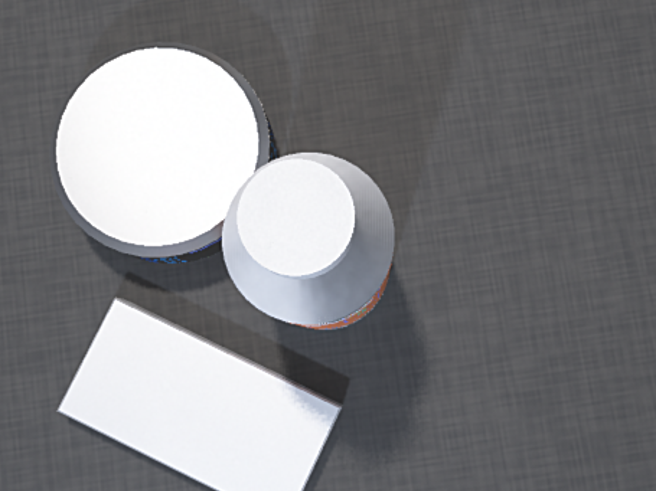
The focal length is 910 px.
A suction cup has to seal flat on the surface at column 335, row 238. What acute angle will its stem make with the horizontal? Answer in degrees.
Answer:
90°
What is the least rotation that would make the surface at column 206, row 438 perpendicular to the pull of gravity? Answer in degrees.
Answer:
0°
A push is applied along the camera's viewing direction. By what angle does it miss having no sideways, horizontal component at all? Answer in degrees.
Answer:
7°
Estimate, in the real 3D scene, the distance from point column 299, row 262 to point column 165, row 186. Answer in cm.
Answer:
13 cm
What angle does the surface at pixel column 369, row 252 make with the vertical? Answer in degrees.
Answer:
24°
